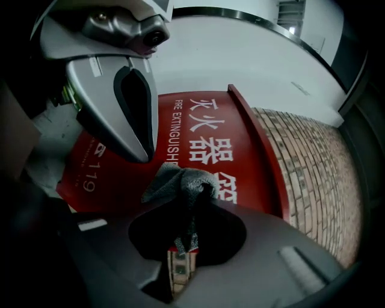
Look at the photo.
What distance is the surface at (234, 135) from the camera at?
14.8cm
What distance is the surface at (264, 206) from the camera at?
9.1cm
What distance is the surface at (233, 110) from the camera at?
18.0cm
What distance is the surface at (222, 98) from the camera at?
20.7cm
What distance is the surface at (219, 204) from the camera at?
7.3cm
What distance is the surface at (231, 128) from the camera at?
15.5cm
